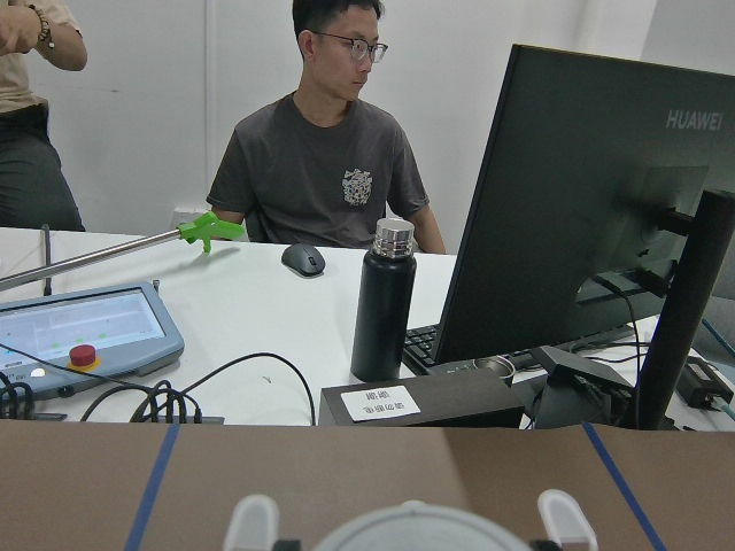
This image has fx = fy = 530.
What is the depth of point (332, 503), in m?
0.42
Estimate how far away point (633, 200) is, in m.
0.57
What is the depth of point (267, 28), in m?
2.06
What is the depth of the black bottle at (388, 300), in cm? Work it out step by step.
True size ≈ 6.5 cm
Edge pixels: (360, 297), (409, 303)
Size in pixels = sqrt((409 - 360)^2 + (303 - 297)^2) = 49 px
Depth = focal length * true size / size in pixels = 530 * 6.5 / 49 = 70.3 cm
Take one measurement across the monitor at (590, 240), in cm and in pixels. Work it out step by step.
True size ≈ 31.5 cm
Edge pixels: (563, 341), (638, 62)
Size in pixels = sqrt((638 - 563)^2 + (341 - 62)^2) = 289 px
